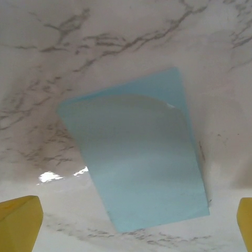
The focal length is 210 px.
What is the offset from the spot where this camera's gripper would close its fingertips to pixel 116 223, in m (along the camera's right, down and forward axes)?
(-0.011, 0.018, 0.022)

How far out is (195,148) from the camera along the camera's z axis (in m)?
0.09

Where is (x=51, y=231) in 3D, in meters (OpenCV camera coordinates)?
(-0.043, 0.061, 0.121)

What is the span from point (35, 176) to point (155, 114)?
0.07m

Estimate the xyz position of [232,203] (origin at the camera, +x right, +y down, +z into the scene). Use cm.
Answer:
(5.6, 4.0, 10.3)

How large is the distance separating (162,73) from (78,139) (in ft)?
0.16

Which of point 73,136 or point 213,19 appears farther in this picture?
point 73,136

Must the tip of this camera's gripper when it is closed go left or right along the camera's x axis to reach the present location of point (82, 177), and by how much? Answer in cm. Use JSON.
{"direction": "left", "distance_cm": 2.8}

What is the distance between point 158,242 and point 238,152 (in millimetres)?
69

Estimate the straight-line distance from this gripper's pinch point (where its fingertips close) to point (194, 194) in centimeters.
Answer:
2.9

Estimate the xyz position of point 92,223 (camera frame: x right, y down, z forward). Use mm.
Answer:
(-19, 55, 117)

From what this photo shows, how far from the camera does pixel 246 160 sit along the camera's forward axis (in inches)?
3.69

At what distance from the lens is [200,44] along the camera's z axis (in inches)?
3.06

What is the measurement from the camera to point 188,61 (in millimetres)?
80

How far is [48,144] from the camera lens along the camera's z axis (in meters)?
0.10

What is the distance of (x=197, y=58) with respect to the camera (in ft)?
0.26

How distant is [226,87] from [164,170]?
46 millimetres

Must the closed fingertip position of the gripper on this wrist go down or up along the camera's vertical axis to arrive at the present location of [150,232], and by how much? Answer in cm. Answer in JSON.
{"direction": "down", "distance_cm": 2.4}

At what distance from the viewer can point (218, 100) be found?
0.08m

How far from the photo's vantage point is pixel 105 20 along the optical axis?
78 mm

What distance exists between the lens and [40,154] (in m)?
0.10

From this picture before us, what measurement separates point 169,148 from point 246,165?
0.126 feet

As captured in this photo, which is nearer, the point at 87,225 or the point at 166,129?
the point at 166,129

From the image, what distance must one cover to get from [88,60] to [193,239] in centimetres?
11.0

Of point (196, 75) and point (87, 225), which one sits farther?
point (87, 225)
